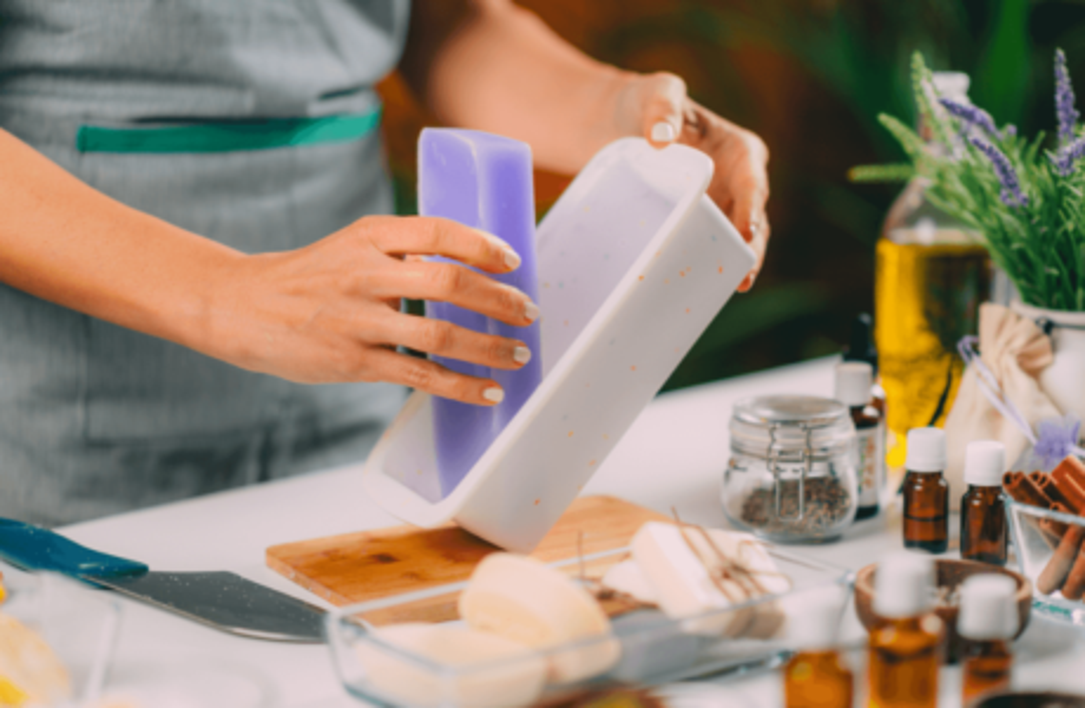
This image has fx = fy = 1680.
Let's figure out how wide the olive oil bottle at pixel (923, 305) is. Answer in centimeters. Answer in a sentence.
Side to side, the width of the olive oil bottle at pixel (923, 305) is about 7.4 centimetres.
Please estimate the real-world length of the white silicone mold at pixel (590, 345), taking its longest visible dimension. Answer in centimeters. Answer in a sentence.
The real-world length of the white silicone mold at pixel (590, 345) comes to approximately 24.1 centimetres.
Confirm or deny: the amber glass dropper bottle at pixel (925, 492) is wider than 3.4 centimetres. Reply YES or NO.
NO
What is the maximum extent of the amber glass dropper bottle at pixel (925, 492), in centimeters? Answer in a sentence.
Measured along its longest side, the amber glass dropper bottle at pixel (925, 492) is about 6.7 centimetres.
